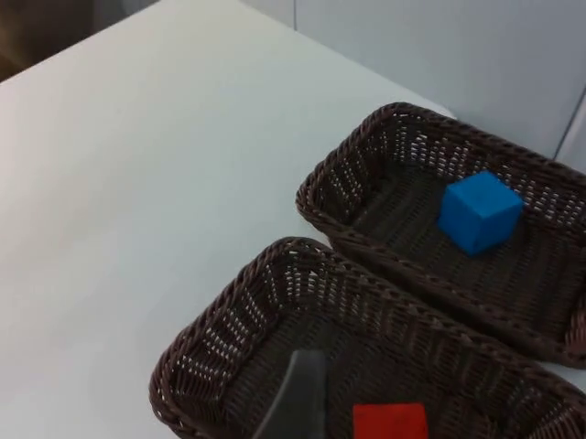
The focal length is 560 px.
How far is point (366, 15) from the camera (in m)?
0.69
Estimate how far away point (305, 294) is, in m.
0.50
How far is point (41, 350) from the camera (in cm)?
50.5
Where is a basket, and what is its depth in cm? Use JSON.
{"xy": [373, 196], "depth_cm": 57.9}
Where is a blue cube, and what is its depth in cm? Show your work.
Location: (481, 209)
Edge pixels: (448, 185), (507, 237)
Apparent span = sqrt((507 - 448)^2 + (237 - 185)^2) = 79 px
Real span: about 7.6 cm
Depth = focal length * real span / apparent span = 560 * 7.6 / 79 = 53.9 cm
